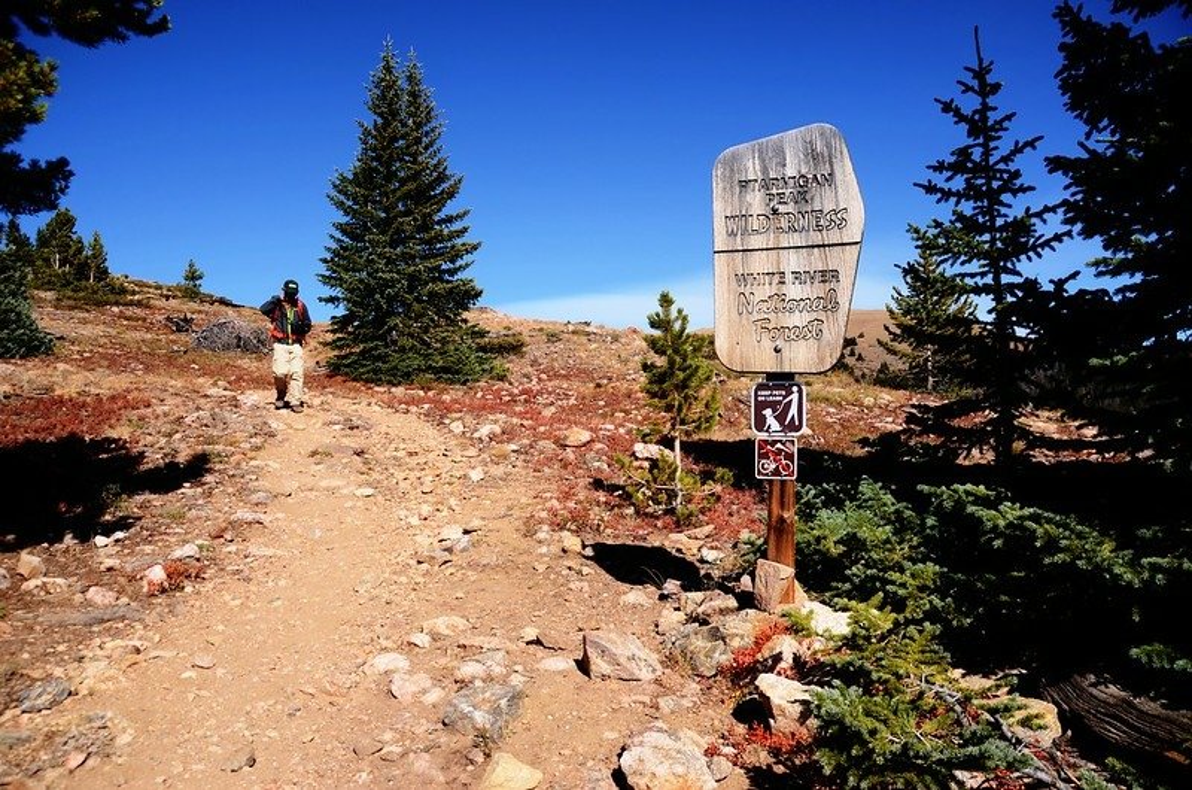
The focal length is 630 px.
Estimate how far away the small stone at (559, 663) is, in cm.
599.2
